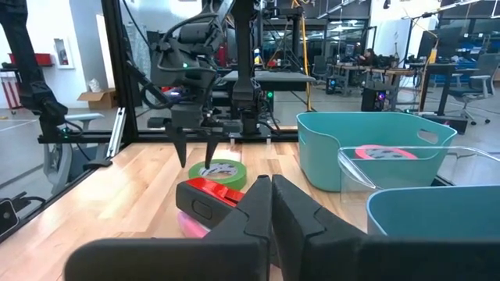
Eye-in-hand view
What is the projected distance from the fingertips to the tape at <226, 172> along the approach direction?
=> 37.4 centimetres.
Check: the tape at <226, 172> lies to the left of the end effector?
=> Yes.
